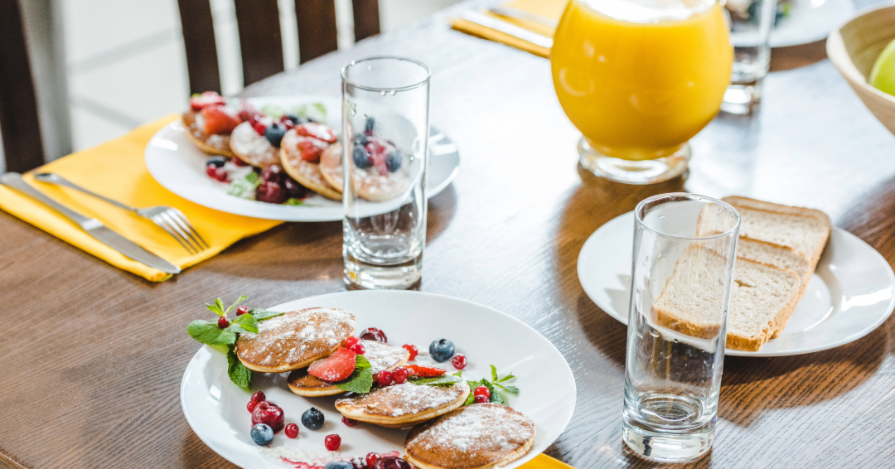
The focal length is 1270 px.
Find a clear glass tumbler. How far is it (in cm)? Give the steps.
Location: (679, 325)
Edge pixels: (665, 459), (689, 196)
Size in pixels = √((689 - 665)² + (459 - 196)²) = 264 px
Actual size ≈ 16.1 cm
Depth = focal length × actual size / size in pixels = 1270 × 16.1 / 264 = 77.5 cm
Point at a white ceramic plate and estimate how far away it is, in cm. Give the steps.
Location: (213, 193)
Edge pixels: (148, 169), (457, 166)
Size in pixels = √((457 - 148)² + (169 - 166)²) = 309 px
Actual size ≈ 26.7 cm
Depth = focal length × actual size / size in pixels = 1270 × 26.7 / 309 = 109.7 cm
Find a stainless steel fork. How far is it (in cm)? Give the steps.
Location: (154, 214)
Edge pixels: (36, 175), (208, 244)
Size in pixels = √((208 - 36)² + (244 - 175)²) = 185 px
Actual size ≈ 15.0 cm
Depth = focal length × actual size / size in pixels = 1270 × 15.0 / 185 = 103.0 cm
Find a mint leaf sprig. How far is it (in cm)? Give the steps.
Location: (230, 336)
Edge pixels: (220, 298), (242, 388)
Size in pixels = √((242 - 220)² + (388 - 298)²) = 93 px
Actual size ≈ 6.1 cm
Depth = focal length × actual size / size in pixels = 1270 × 6.1 / 93 = 83.3 cm
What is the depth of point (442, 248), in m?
1.028
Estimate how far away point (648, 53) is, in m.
1.045
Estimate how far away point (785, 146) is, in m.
1.192
